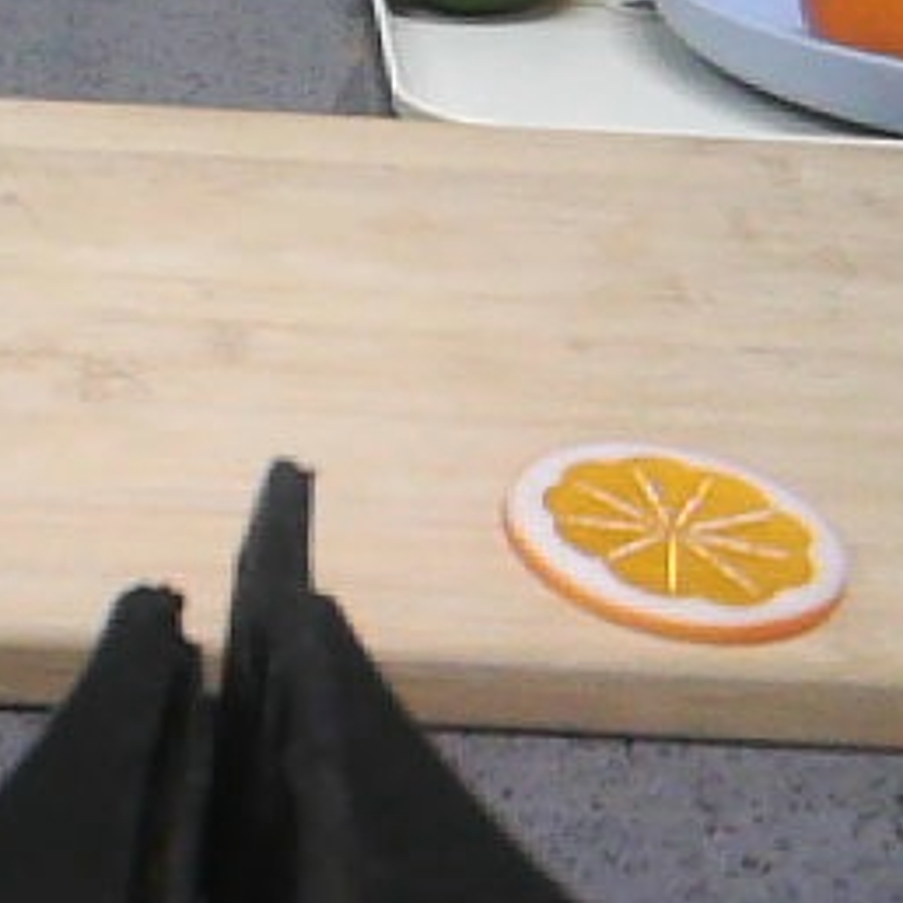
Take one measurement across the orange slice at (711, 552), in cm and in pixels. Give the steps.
Physical size ≈ 5.8 cm
Edge pixels: (507, 501), (843, 585)
Size in the image = √((843 − 507)² + (585 − 501)²) = 346 px
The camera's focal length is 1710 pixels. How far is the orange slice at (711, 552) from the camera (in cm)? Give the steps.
Distance = focal length × physical size ÷ size in the image = 1710 × 5.8 ÷ 346 = 28.7 cm
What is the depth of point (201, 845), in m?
0.114
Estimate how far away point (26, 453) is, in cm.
32.3
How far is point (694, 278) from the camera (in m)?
0.408
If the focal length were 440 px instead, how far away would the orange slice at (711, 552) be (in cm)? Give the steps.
Distance = focal length × physical size ÷ size in the image = 440 × 5.8 ÷ 346 = 7.4 cm
